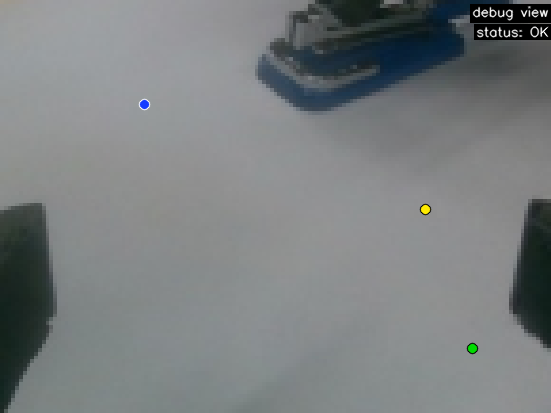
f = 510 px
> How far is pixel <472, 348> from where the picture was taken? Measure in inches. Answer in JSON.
{"result_in": 7.0}
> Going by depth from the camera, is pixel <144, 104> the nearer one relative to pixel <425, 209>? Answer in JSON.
{"result": false}
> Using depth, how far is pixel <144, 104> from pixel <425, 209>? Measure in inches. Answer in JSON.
{"result_in": 6.0}
